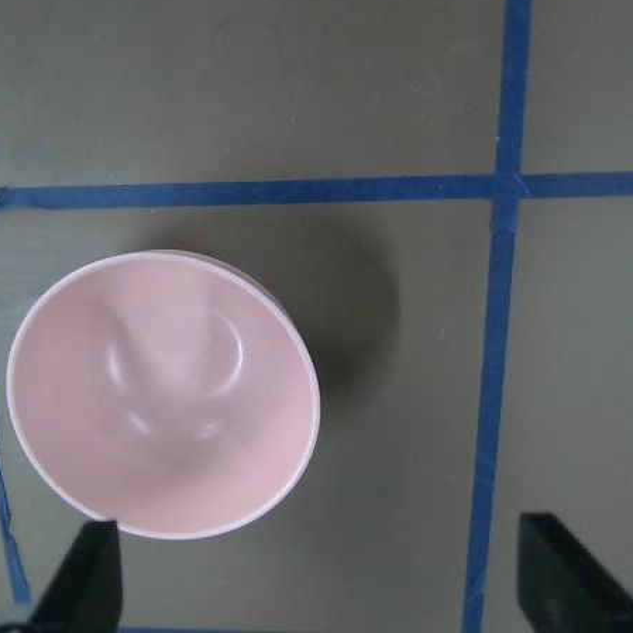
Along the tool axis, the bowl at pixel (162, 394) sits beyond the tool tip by 13.9 centimetres.
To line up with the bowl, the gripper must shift left.
